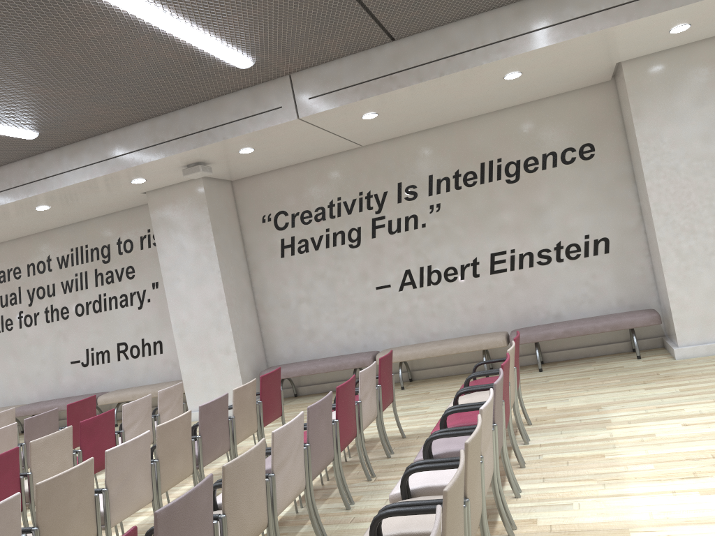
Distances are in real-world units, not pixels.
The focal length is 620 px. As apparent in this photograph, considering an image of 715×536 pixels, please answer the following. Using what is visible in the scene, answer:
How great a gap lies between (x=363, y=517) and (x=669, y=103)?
226 inches

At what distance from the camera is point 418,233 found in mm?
8926

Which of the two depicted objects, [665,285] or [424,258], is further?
[424,258]

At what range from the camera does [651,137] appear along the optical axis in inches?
281

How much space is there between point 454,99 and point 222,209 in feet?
13.0

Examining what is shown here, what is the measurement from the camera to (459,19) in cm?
621

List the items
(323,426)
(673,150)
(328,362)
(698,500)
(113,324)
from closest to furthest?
(698,500)
(323,426)
(673,150)
(328,362)
(113,324)

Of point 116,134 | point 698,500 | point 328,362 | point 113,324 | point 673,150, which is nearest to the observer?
point 698,500

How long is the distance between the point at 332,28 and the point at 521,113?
11.6 ft

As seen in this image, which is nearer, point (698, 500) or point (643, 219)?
point (698, 500)

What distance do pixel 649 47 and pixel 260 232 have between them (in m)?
5.86

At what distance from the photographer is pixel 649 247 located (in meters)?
7.92

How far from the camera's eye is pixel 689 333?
23.4 feet

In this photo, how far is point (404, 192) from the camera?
29.4ft

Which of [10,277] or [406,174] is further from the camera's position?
[10,277]

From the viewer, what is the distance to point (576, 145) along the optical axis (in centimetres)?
820

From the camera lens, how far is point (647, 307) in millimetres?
8038

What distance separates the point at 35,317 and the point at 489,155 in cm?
848

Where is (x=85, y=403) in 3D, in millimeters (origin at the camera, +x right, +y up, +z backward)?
(-3121, -1552, -7105)

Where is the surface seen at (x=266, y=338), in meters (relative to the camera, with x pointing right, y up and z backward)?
(-1.44, -1.11, -9.79)

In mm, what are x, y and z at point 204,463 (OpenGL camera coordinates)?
(-1262, -1608, -5098)

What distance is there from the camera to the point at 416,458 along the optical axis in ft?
12.9

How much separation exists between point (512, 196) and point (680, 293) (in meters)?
2.45
